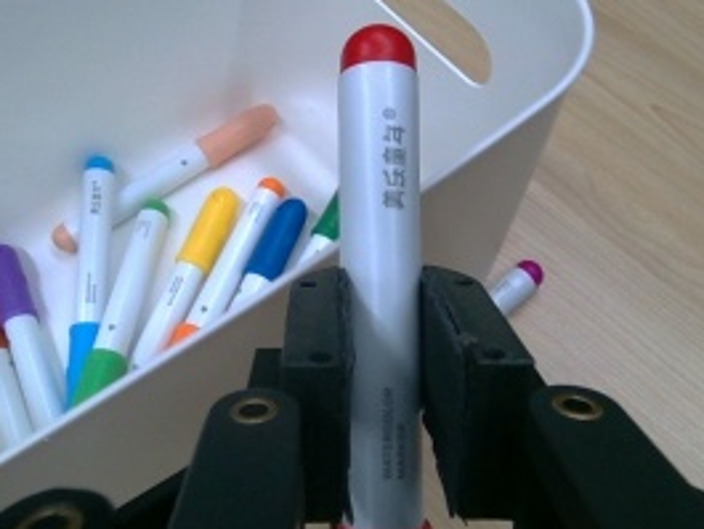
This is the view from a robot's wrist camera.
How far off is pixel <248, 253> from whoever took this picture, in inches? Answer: About 11.0 in.
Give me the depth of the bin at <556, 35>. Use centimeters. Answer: About 17.1 cm.
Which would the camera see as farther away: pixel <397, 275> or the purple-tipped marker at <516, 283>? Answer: The purple-tipped marker at <516, 283>.
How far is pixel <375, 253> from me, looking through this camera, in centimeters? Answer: About 9.9 cm.
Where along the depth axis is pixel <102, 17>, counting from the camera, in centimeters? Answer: About 24.5 cm.
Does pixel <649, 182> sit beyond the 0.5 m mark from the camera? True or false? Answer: False.
